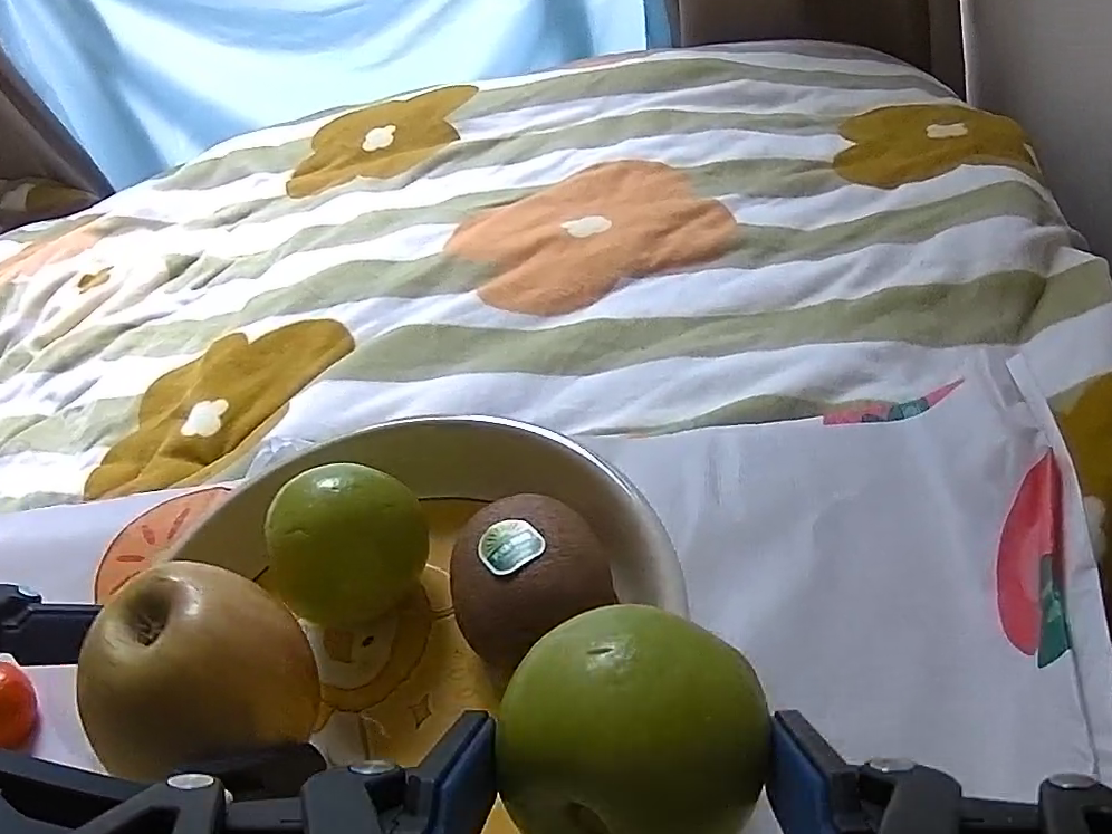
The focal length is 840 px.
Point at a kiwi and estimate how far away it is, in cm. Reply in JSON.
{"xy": [505, 613], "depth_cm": 23.8}
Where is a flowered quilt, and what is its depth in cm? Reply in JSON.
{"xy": [791, 230], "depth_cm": 74.8}
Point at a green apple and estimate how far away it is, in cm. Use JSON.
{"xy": [629, 724], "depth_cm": 12.1}
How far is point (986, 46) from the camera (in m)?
1.05
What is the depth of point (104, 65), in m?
1.25
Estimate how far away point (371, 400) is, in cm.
66.4
